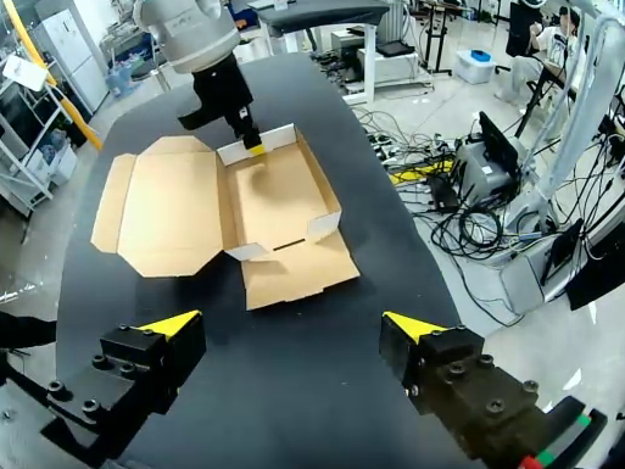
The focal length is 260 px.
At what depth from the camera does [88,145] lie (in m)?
2.035

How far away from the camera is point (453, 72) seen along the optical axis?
1.874 metres

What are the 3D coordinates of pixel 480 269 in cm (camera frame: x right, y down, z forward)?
(71.4, 15.5, 91.6)

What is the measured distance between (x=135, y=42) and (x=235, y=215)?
471.5 cm

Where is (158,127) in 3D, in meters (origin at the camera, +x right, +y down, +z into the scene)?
(-0.387, -0.272, 0.528)

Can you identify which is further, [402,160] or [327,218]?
[402,160]

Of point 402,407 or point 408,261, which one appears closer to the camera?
point 402,407

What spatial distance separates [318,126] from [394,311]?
34.3 cm

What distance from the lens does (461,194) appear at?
3.484 ft

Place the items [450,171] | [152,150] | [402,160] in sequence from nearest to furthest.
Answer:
1. [152,150]
2. [450,171]
3. [402,160]

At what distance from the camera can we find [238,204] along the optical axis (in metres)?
0.376

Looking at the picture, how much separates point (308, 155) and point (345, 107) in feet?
0.576

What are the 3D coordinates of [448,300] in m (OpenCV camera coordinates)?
(0.171, 0.083, 0.282)

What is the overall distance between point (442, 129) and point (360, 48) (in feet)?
3.170

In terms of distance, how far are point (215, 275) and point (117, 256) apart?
0.705 feet

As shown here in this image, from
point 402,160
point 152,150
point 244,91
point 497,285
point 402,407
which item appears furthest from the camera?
point 402,160

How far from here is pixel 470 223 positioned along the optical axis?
99.4 centimetres

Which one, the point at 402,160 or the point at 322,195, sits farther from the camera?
the point at 402,160

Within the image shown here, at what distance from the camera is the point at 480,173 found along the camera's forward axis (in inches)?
35.80

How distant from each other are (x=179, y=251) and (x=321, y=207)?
196 mm

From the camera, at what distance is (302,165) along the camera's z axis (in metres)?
0.400

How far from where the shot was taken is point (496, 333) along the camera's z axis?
81.8 cm

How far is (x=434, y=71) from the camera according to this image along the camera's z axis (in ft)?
5.873
